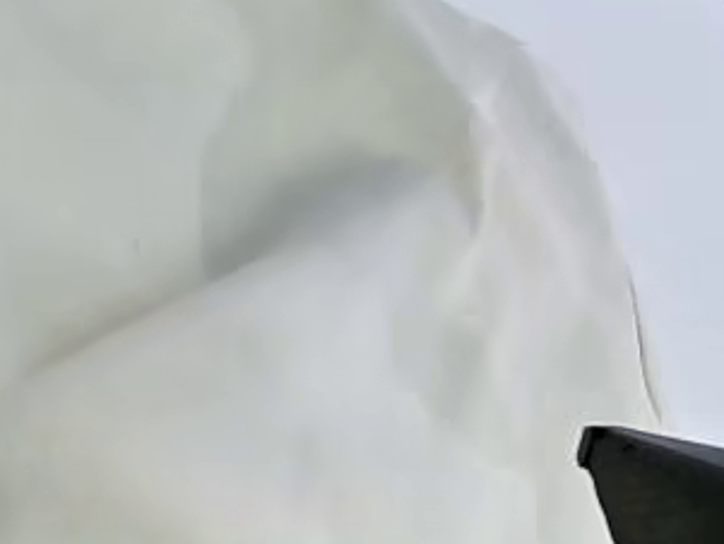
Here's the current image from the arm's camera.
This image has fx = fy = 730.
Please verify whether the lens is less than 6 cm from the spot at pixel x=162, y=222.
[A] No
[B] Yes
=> A
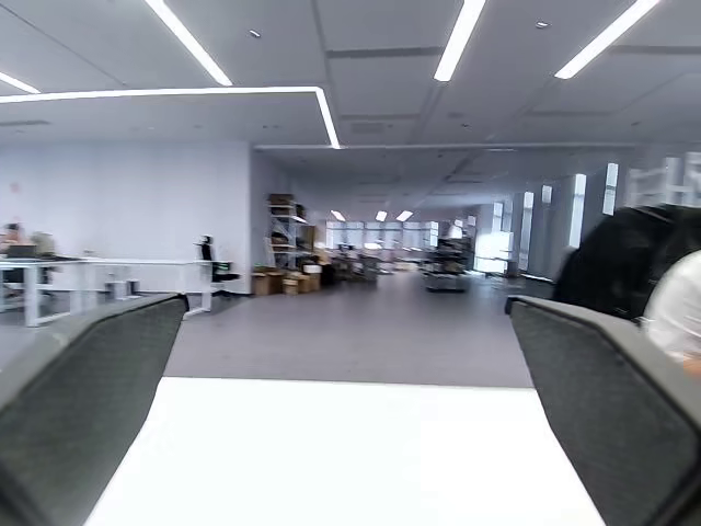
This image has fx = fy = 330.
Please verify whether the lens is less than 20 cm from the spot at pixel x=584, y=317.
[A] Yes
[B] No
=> A
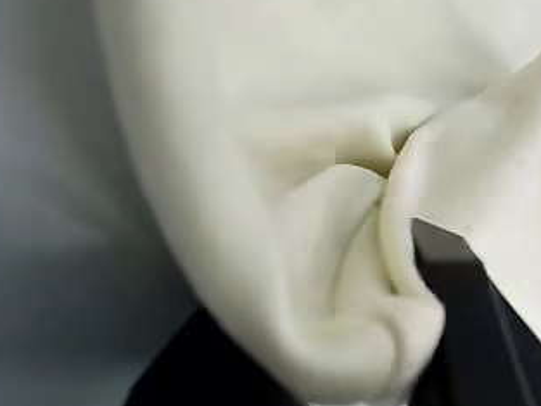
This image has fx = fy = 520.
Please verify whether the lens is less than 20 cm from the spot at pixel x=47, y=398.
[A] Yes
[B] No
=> A
